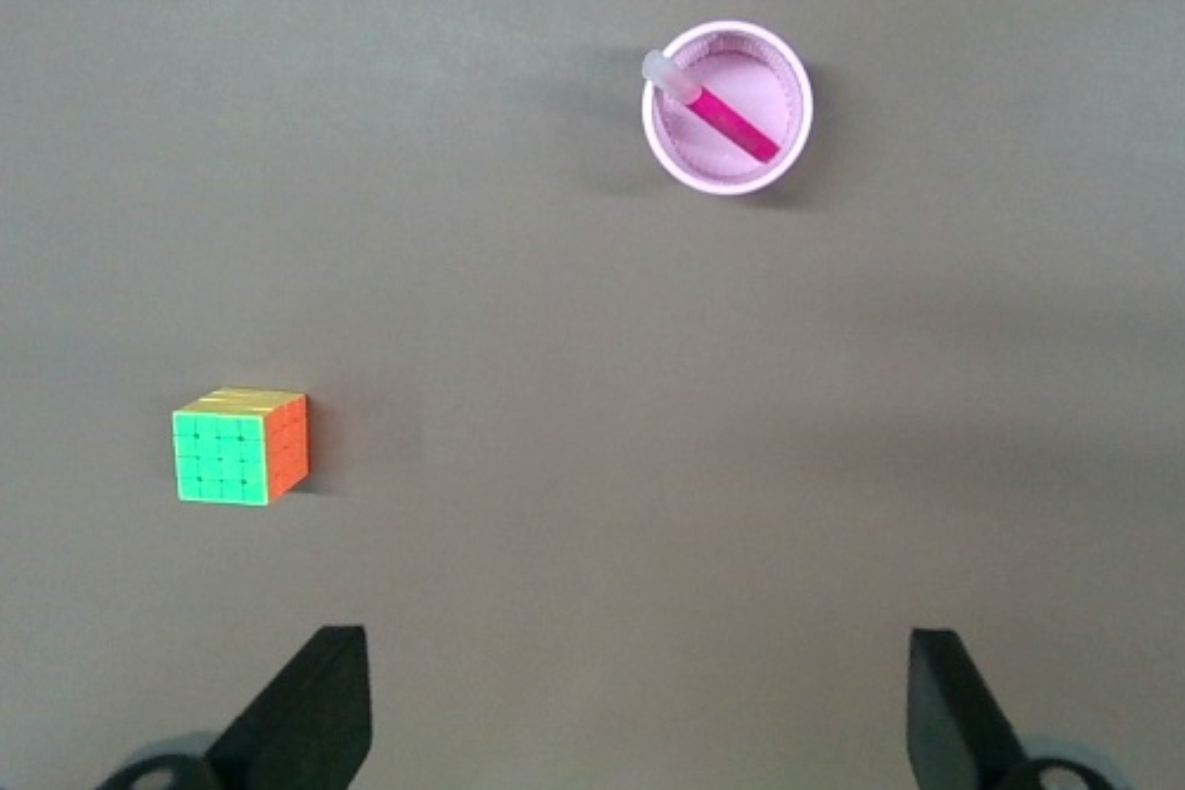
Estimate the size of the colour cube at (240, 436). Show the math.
Physical size ≈ 8.0 cm
Edge pixels: (240, 387), (240, 504)
Size in pixels = 504 − 387 = 117 px
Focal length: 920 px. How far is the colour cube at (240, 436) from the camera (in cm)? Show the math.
Distance = focal length × physical size / size in pixels = 920 × 8.0 / 117 = 62.9 cm
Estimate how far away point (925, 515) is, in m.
0.63
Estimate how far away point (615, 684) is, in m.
0.66
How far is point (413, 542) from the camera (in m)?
0.65
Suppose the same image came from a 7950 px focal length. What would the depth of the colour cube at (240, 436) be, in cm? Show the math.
Distance = focal length × physical size / size in pixels = 7950 × 8.0 / 117 = 543.6 cm
